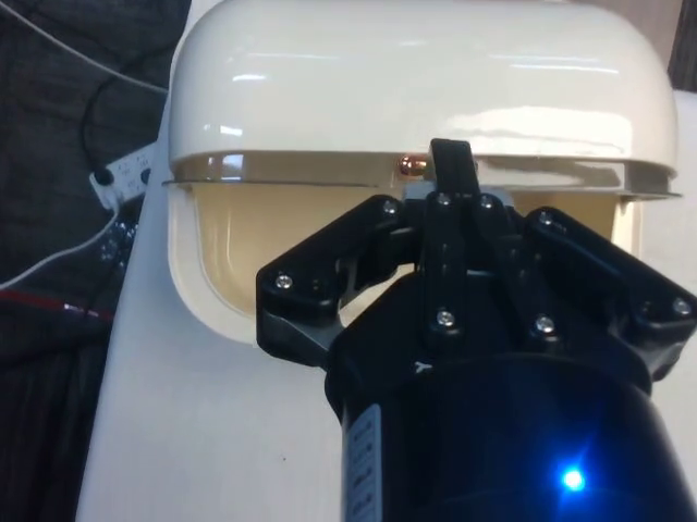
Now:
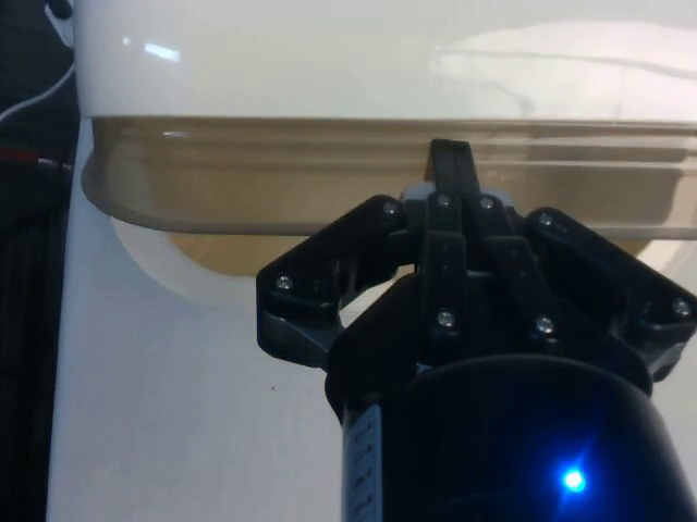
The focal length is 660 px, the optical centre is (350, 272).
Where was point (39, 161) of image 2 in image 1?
[66, 308]
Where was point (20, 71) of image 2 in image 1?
[60, 229]
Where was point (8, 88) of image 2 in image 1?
[47, 244]
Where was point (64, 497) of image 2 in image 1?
out of view
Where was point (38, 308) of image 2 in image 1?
[52, 438]
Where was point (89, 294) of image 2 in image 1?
[129, 367]
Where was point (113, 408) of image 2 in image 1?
[137, 477]
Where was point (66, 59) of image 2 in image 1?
[104, 220]
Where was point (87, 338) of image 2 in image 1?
[122, 408]
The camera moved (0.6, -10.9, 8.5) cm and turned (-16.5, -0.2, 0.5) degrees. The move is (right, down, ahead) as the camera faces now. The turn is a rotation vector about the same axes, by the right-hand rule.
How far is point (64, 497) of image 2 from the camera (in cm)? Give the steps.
In image 1: out of view, so can't triangulate
Depth by eye ≈ 59.5 cm
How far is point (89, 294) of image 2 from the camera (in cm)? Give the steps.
In image 1: (129, 367)
Lens distortion: small
Without the rotation = (129, 367) rotated by (16.5, 0.2, -0.5) degrees = (132, 178)
Shift in y = 178 - 294 = -116 px
Pixels from centre = 178 - 272 = -94 px
Depth = (focal length · move down - pixels from centre · move ahead) / shift = (660 · (-10.9) - (-94) · 8.5) / (-116) = (-7194 - (-799)) / (-116) = -6395 / (-116) = 55.1 cm
